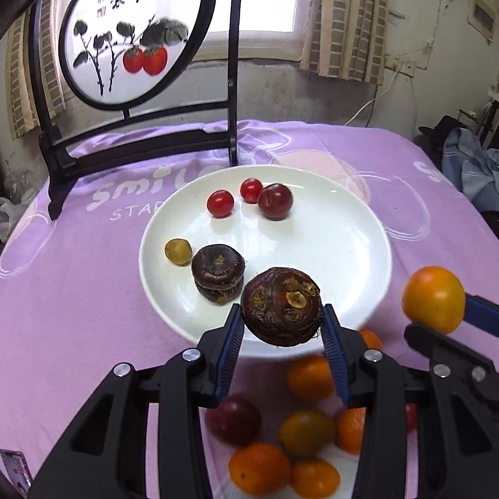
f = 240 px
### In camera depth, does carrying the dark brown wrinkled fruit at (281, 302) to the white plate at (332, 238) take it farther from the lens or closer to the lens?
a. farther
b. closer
a

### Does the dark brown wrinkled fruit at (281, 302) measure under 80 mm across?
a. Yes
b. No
a

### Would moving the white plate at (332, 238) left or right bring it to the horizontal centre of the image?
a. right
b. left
b

